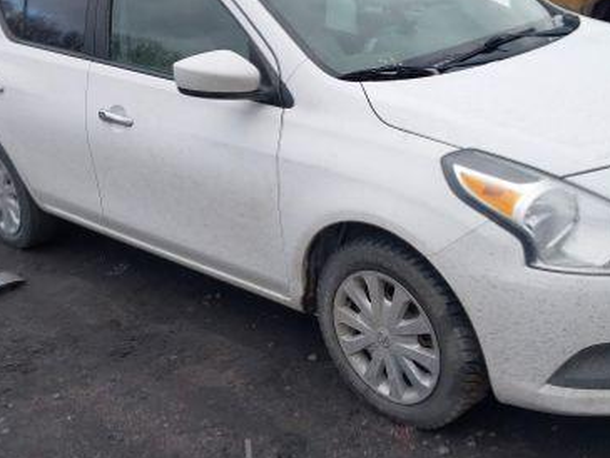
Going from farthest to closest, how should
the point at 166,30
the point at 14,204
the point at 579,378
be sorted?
the point at 14,204 > the point at 166,30 > the point at 579,378

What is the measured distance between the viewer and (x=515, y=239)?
8.11 feet

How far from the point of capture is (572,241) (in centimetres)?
245

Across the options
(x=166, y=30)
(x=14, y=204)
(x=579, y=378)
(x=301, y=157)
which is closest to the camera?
(x=579, y=378)

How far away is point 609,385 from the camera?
2.52 meters

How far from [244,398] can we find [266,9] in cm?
151

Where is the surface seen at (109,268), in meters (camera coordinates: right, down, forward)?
(-1.06, 0.21, 4.78)

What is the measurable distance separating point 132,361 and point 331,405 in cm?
98

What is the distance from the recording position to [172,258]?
3.84 m

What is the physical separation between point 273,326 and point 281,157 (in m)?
1.09

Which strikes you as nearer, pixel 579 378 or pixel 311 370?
pixel 579 378

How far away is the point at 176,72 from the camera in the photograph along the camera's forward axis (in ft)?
10.2

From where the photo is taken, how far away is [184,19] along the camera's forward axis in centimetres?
357

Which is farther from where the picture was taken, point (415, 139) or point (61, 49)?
point (61, 49)

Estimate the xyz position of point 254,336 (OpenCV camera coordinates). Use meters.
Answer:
(-0.22, 0.48, 3.86)

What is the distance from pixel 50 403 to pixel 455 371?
1.72m

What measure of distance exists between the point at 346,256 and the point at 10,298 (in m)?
2.34

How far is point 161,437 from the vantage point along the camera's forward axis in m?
3.23

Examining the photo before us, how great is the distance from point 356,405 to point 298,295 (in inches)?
18.5

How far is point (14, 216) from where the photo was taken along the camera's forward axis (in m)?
4.97

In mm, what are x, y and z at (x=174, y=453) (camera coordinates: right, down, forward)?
(-460, 798, 3131)

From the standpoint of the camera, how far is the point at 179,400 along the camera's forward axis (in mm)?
3456

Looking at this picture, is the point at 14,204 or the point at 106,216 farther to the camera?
the point at 14,204
